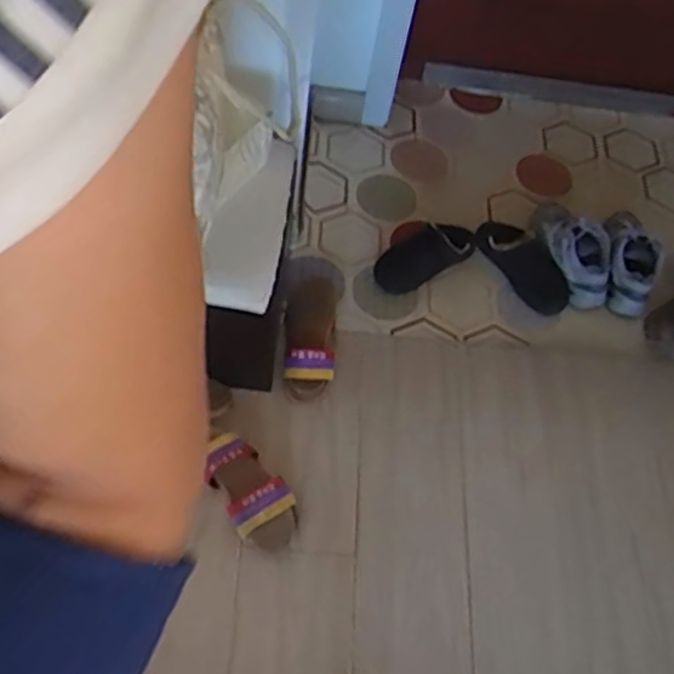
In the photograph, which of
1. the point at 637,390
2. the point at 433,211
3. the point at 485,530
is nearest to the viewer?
the point at 485,530

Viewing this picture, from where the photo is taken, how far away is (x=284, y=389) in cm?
141.6

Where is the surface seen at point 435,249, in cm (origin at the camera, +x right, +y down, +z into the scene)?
(21.4, -19.0, 158.2)

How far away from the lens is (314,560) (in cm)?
127.6

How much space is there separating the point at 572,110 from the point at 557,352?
69.6cm

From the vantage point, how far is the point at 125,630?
0.27 metres

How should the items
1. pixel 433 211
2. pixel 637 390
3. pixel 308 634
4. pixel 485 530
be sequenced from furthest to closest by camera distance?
pixel 433 211 > pixel 637 390 > pixel 485 530 > pixel 308 634

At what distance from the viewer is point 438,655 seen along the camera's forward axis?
47.83 inches

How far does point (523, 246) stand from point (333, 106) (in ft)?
1.97

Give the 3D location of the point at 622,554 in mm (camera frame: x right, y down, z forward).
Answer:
(520, 396, 1341)

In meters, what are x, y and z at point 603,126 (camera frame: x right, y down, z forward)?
(0.666, -0.527, 1.833)

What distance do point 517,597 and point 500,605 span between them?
0.04 metres

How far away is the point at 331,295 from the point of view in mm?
1535

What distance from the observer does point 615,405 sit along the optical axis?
4.870ft

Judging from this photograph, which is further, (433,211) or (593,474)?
(433,211)

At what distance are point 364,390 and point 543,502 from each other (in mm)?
400

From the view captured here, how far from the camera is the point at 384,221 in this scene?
5.542ft

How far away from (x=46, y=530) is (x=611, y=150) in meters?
1.84

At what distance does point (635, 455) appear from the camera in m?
1.43

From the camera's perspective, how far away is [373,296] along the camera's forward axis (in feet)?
5.16

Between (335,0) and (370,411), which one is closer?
(370,411)

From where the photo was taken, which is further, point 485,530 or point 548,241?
point 548,241

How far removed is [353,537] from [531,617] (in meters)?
0.34
